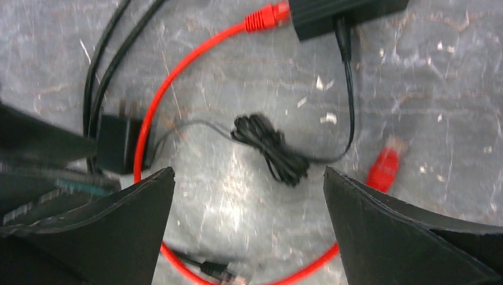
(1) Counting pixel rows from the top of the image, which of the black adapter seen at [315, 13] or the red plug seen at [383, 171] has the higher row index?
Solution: The red plug.
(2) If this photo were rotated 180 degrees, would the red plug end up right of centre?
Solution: No.
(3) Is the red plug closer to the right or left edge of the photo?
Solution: Right.
